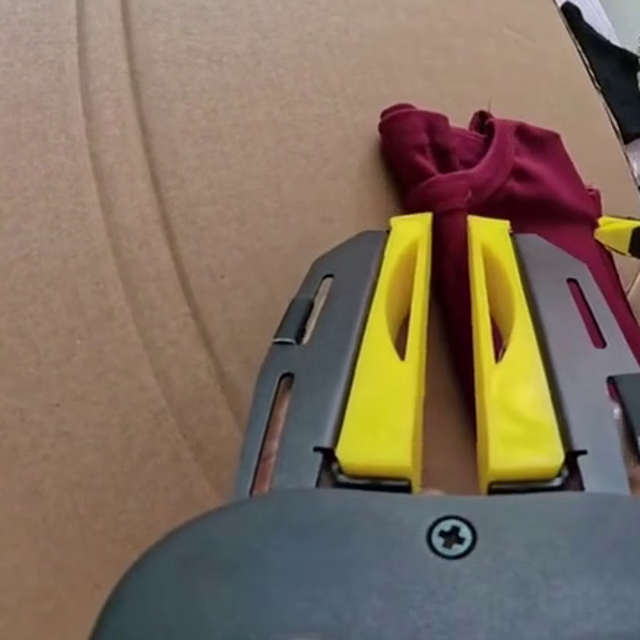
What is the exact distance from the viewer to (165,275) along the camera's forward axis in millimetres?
214

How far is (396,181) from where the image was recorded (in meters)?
0.288

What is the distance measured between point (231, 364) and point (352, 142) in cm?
17.1

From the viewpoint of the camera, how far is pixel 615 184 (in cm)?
54.8

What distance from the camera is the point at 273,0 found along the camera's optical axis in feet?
0.811

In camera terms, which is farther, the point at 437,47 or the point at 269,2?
the point at 437,47

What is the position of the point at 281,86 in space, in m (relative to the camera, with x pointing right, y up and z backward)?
(-0.033, 0.150, -0.246)

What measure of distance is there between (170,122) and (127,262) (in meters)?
0.083

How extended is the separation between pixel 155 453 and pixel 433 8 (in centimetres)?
46.3

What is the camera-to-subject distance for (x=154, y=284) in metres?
0.211

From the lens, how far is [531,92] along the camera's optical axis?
16.84 inches

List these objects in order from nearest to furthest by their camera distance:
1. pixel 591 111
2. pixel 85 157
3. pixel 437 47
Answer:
pixel 85 157
pixel 437 47
pixel 591 111

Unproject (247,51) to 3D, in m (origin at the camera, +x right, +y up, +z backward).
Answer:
(-0.058, 0.171, -0.236)

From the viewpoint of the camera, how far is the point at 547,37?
20.19 inches

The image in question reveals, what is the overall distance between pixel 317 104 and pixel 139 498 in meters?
0.259

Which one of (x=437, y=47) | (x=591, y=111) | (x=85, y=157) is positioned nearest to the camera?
(x=85, y=157)

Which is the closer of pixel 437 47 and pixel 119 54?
pixel 119 54

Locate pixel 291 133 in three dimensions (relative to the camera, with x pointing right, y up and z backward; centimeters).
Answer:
(-2.3, 11.7, -24.9)

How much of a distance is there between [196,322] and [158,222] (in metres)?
0.055

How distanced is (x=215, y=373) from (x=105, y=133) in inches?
5.52

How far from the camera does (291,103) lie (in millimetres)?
250

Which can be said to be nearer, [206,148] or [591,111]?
[206,148]

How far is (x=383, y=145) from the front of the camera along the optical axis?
281 mm
